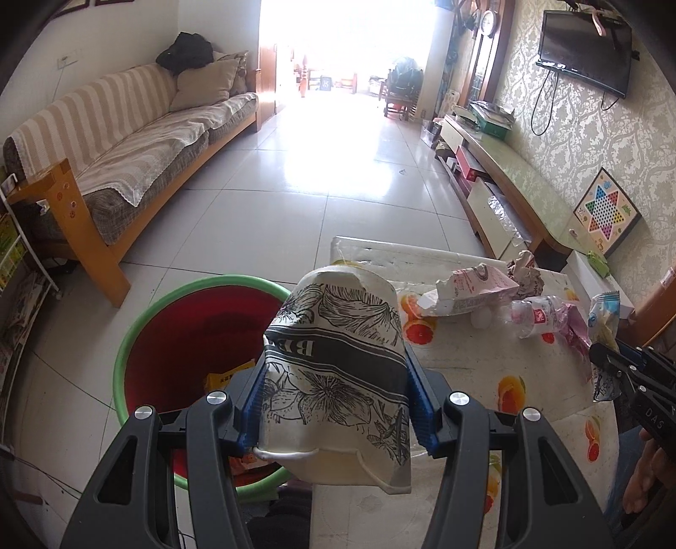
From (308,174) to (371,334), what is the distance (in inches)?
59.43

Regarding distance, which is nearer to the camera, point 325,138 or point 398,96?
point 325,138

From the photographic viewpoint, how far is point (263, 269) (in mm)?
934

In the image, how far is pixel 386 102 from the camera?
2589 millimetres

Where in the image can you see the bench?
[486, 372]

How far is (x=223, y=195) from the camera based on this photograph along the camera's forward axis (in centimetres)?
122.7

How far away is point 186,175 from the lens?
1066 millimetres

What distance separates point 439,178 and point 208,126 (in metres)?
1.534

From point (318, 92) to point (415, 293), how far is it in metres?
4.502

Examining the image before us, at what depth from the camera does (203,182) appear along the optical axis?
1.305 metres

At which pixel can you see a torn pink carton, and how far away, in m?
[473, 287], 0.286 m

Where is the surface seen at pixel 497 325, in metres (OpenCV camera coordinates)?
(0.234, 0.060, 0.329)

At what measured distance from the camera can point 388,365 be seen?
3.59 inches

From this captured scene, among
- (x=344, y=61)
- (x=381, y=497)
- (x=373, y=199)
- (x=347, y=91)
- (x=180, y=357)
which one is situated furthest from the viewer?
(x=347, y=91)

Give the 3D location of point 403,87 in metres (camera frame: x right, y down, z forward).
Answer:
(0.759, -2.321, 2.348)

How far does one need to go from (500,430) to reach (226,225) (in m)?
1.199

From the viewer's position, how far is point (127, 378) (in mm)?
203

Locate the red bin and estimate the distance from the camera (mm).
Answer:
(199, 338), 324 mm

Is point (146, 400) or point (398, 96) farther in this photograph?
point (398, 96)

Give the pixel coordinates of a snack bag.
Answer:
(604, 321)

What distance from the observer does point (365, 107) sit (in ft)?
9.609

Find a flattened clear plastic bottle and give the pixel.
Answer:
[537,317]

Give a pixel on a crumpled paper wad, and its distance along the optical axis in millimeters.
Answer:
(526, 275), 334 millimeters
